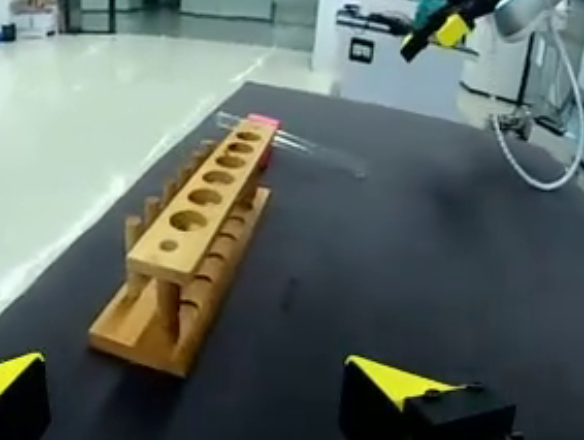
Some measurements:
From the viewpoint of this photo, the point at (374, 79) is 2.7 meters away.
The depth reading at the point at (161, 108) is 3.3 meters.
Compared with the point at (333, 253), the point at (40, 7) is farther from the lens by 4.6 meters.
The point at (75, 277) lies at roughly 0.3 meters from the camera.
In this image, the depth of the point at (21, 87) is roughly 3.5 meters.
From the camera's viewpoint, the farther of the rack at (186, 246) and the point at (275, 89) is the point at (275, 89).
